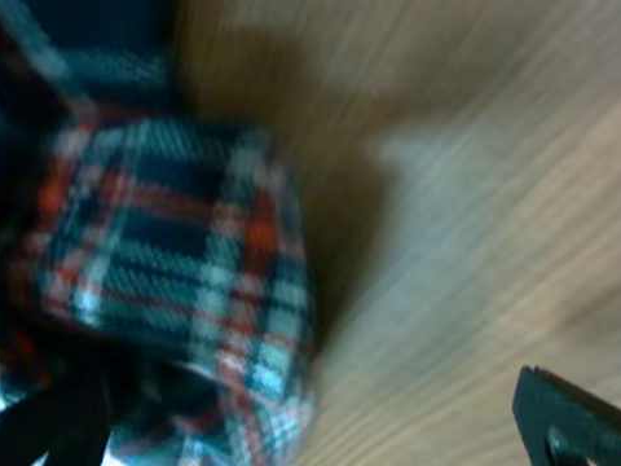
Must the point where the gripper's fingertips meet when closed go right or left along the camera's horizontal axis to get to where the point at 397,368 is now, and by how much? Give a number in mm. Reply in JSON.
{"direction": "right", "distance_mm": 25}

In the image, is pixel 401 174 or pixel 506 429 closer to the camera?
pixel 401 174

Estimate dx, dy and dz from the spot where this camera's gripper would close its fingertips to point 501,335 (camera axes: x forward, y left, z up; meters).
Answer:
(0.014, -0.047, 0.007)

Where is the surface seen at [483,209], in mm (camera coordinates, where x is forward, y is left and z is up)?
(90, -37, 5)

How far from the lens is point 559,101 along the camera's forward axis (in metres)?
0.07

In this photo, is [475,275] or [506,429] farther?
[506,429]

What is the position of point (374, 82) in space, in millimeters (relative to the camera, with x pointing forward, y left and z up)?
(83, -13, 30)

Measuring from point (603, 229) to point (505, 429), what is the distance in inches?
3.11

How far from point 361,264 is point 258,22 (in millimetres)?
63

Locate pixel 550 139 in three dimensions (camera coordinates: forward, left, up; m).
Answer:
(0.076, -0.045, 0.017)

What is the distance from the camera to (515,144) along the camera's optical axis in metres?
0.08

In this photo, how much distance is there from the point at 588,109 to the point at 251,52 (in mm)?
66

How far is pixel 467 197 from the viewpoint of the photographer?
0.294ft

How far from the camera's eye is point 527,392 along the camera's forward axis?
91 millimetres

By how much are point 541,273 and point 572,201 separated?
0.02 m

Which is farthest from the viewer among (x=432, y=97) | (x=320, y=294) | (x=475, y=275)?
(x=320, y=294)

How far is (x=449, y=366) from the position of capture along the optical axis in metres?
0.12

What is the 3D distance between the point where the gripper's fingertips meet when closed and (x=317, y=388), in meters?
0.07

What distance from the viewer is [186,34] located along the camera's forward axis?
93mm

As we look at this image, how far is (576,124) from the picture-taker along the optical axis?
0.240 feet

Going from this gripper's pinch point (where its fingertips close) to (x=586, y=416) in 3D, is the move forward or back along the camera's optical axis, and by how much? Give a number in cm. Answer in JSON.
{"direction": "back", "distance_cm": 2.4}

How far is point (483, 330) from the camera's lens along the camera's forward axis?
110mm

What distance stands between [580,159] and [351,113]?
0.04 m

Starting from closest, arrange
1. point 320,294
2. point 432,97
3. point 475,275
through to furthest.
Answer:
point 432,97 → point 475,275 → point 320,294

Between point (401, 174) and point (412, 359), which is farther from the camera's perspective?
point (412, 359)

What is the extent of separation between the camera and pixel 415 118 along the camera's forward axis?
0.275 feet

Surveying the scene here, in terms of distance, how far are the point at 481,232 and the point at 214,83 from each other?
0.230 feet
